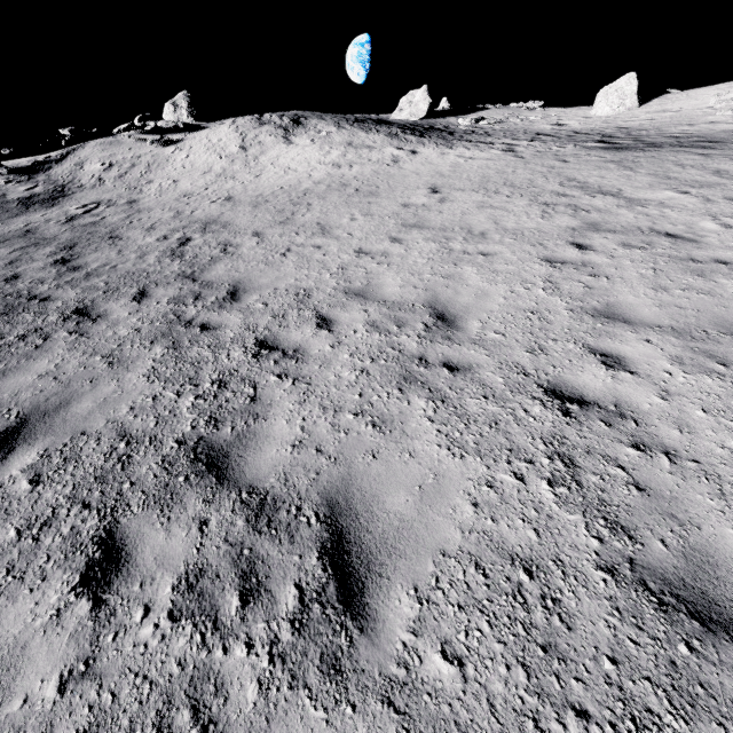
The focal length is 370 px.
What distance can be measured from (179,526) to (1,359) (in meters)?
4.87

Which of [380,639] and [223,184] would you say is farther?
[223,184]

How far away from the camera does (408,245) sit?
8.78 metres

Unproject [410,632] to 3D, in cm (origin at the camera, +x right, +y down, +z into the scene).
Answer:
(30, 181, 249)

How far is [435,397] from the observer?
4410 millimetres

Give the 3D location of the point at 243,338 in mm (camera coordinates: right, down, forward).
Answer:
(-1955, -446, 5820)

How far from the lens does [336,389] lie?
4.64 meters

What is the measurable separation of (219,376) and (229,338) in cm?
102

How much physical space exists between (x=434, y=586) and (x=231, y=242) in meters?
9.89

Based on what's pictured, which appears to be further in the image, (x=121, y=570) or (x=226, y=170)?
(x=226, y=170)

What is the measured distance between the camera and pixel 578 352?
4945mm

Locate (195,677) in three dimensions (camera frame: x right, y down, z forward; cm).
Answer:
(-110, 200, 236)

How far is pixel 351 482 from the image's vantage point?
11.5 feet

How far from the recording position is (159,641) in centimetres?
252

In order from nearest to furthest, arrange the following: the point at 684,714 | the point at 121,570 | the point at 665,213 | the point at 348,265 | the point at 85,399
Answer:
the point at 684,714 < the point at 121,570 < the point at 85,399 < the point at 348,265 < the point at 665,213

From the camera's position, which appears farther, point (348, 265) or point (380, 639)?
point (348, 265)

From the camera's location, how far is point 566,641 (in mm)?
2402

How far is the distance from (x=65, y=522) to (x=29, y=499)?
0.57 metres

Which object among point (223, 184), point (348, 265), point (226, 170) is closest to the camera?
point (348, 265)

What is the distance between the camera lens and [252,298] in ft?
23.1

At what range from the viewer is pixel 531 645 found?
2398 mm

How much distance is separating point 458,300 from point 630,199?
739 cm

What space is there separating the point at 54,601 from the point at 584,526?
13.7 ft
